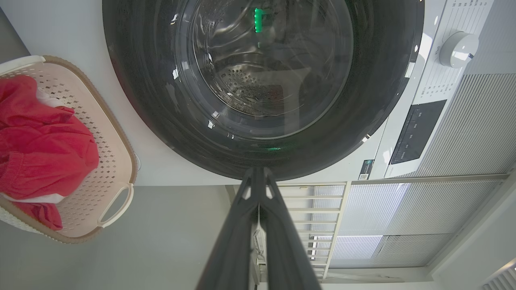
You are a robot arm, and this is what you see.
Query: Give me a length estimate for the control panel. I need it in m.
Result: Estimated 0.151 m.
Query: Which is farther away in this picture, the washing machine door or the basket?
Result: I think the basket.
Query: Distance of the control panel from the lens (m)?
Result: That's 0.421 m.
